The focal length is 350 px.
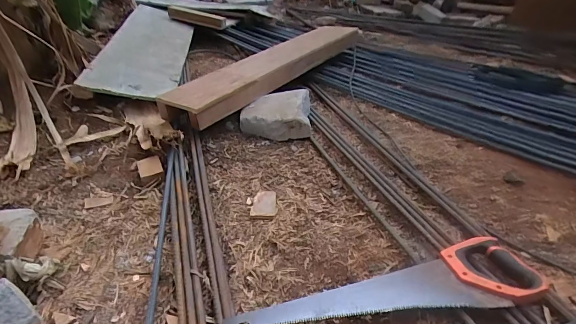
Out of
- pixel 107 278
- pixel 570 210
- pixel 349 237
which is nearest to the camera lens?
pixel 107 278

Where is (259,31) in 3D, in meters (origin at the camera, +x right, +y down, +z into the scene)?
(-0.142, -0.646, 1.730)

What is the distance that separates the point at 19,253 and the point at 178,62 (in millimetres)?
894

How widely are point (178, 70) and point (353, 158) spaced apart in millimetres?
744

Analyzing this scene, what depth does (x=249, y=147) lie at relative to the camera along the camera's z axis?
99.3 cm

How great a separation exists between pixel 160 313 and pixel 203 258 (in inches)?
4.67

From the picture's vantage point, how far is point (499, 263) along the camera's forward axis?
25.62 inches

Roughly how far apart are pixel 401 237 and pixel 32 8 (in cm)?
113.0

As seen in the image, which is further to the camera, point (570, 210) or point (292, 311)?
point (570, 210)

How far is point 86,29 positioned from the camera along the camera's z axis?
140.4cm

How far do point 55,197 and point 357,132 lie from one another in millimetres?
826

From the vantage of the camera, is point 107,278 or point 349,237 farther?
point 349,237

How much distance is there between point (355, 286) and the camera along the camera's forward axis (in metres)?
0.581

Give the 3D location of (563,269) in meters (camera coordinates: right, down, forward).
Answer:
(0.524, 0.205, 0.667)

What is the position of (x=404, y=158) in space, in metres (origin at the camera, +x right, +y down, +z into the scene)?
(0.327, -0.008, 0.982)

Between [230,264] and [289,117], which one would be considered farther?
[289,117]

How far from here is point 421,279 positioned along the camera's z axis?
59.5cm

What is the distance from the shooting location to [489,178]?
917 mm

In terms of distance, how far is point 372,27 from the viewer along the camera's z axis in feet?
6.845

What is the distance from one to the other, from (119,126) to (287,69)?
60.6 cm

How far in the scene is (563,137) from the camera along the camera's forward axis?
3.426 ft

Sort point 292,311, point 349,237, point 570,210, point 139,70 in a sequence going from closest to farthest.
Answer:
point 292,311 → point 349,237 → point 570,210 → point 139,70

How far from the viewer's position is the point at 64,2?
3.951 ft
